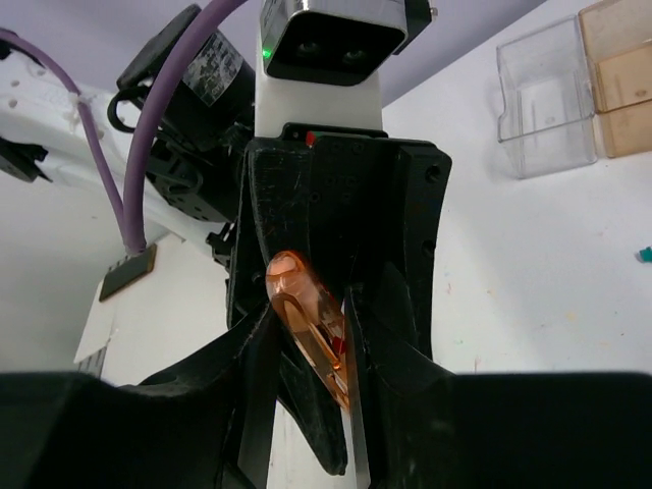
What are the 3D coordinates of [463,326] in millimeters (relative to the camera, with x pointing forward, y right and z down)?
(376, 126, 74)

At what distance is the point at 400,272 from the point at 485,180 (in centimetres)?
32.5

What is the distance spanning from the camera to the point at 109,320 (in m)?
0.814

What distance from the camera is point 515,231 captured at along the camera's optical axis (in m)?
0.395

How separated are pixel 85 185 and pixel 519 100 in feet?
1.615

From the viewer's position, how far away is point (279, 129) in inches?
6.51

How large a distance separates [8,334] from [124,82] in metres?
1.107

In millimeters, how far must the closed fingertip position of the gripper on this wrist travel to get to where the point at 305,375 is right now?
29

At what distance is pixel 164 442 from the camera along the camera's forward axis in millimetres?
49

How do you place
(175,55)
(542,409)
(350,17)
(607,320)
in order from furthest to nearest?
(607,320), (175,55), (350,17), (542,409)

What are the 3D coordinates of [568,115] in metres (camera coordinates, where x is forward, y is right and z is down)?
(0.427, 0.258, -0.141)

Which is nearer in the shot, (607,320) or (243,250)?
(243,250)

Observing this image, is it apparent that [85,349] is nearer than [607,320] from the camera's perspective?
No

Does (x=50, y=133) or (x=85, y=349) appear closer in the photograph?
(x=50, y=133)

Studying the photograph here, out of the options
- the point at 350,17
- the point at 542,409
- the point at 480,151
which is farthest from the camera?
the point at 480,151

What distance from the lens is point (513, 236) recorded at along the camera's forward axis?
39.3cm

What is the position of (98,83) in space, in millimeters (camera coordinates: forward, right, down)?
(582, -336, -240)

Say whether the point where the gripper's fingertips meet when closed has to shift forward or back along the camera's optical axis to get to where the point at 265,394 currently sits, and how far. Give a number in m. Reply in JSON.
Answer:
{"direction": "back", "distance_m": 0.048}

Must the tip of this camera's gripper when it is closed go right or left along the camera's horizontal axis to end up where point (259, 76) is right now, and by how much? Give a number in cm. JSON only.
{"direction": "left", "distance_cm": 2.2}

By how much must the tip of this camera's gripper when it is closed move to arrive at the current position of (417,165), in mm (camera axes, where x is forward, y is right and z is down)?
(15, 42, -53)

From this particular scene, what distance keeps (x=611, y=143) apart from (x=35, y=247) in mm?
976

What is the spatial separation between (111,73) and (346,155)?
55.9 centimetres

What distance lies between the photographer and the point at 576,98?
433mm

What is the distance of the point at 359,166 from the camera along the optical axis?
16.9 cm

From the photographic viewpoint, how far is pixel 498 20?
1.906ft

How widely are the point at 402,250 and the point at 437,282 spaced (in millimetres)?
265

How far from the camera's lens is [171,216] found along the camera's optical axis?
1.326 ft
